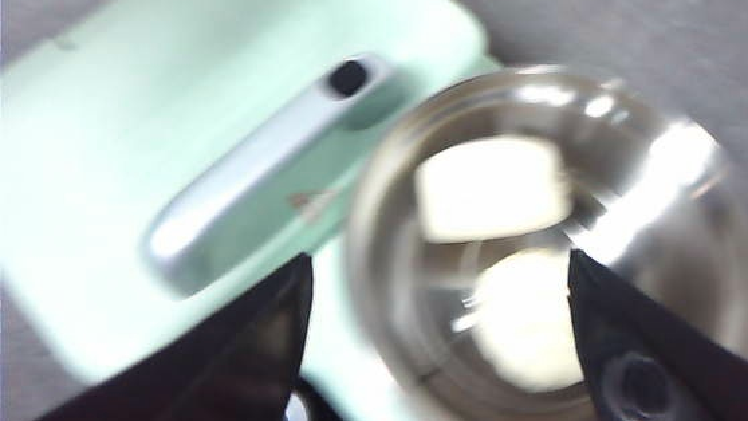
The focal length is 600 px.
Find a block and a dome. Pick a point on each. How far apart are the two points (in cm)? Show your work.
Block: pixel (489, 187), depth: about 24.7 cm
Dome: pixel (523, 317), depth: about 23.0 cm
Offset in the image plane: about 4.9 cm
Depth offset = 24.7 - 23.0 = 1.7 cm
Straight-line distance = sqrt(offset in the image plane^2 + depth offset^2) = sqrt(4.9^2 + 1.7^2) = 5.2 cm
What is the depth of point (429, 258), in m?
0.27
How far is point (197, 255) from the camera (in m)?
0.25
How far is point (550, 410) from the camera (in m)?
0.22
